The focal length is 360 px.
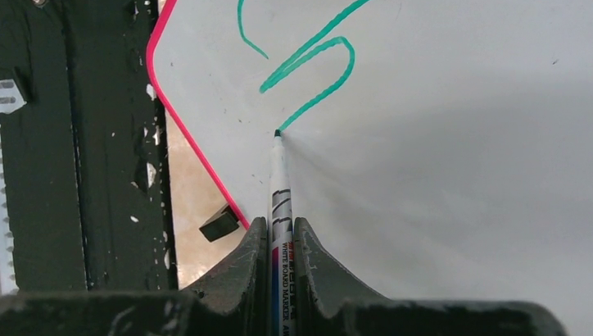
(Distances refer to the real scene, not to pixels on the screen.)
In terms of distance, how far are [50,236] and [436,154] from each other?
27.2 cm

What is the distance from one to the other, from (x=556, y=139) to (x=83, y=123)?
281mm

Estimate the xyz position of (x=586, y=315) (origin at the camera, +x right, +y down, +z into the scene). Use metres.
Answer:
(0.109, 0.056, 0.131)

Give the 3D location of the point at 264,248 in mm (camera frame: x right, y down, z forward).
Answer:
(-9, 24, 106)

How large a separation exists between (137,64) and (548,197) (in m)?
0.259

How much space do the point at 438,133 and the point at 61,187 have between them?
25.9 cm

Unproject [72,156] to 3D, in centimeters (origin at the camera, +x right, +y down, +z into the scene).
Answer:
(-16.4, -0.8, 25.6)

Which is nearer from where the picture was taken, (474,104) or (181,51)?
(474,104)

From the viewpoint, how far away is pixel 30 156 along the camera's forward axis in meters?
0.255

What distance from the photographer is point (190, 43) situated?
19.7 cm

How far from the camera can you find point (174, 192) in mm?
264

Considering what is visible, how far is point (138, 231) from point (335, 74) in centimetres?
19.6

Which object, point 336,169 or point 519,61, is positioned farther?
point 336,169

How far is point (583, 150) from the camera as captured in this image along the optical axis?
4.36 inches

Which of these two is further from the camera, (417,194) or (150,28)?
(150,28)

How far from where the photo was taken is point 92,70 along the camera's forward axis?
0.840ft

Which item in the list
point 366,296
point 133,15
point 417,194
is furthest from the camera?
point 133,15

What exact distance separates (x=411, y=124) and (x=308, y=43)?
0.056 m

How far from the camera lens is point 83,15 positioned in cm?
25.4

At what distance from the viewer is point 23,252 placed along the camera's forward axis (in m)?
0.258

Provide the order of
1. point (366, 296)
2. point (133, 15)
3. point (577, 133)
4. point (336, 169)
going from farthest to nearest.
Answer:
point (133, 15) > point (336, 169) > point (577, 133) > point (366, 296)

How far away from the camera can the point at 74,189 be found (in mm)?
257

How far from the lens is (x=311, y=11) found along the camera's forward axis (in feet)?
0.480
